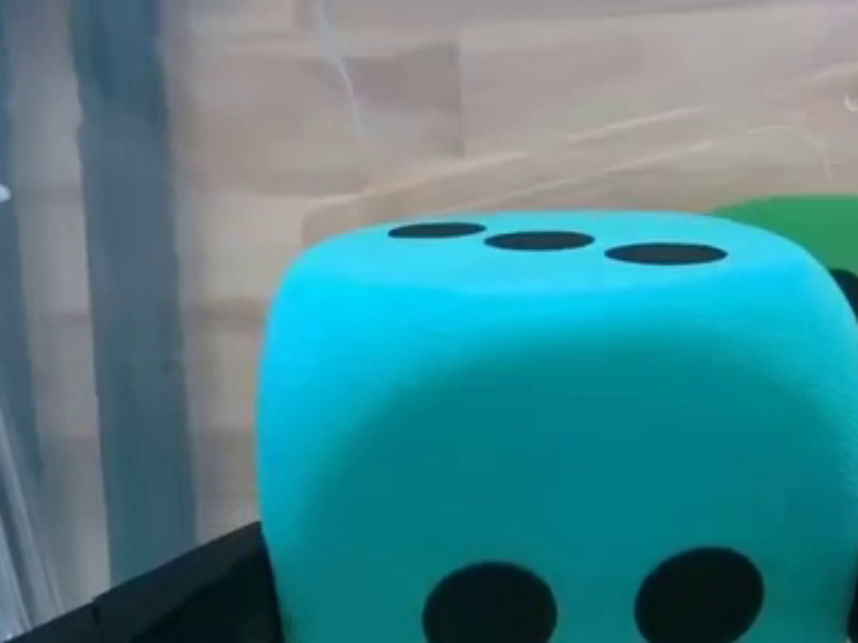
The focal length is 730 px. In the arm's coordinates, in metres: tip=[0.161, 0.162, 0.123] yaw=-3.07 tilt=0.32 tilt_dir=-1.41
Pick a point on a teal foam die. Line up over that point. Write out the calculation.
Teal foam die: at (551, 459)
Spot straight below the gripper: (570, 537)
Offset right in the image ≈ -0.004 m
Offset up in the image ≈ 0.014 m
Image right, in the arm's axes = (cos(yaw), sin(yaw)) = (cos(-3.07), sin(-3.07)) = (-0.997, -0.072)
Image up, in the arm's axes = (-sin(yaw), cos(yaw)) = (0.072, -0.997)
Move = offset right × image right + offset up × image up = -0.004 × (-0.997, -0.072) + 0.014 × (0.072, -0.997) = (0.005, -0.014) m
Goal = tip + move = (0.161, 0.162) + (0.005, -0.014) = (0.166, 0.148) m
Distance to move = √(0.005² + (-0.014)²) = 0.015 m
Lined up before the move (within 0.02 m)? 0.015 < 0.02, so yes
